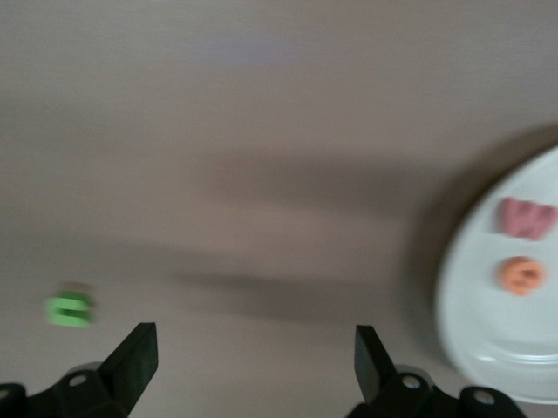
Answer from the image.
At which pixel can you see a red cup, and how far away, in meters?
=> Red cup not visible.
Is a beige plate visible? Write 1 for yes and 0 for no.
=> 1
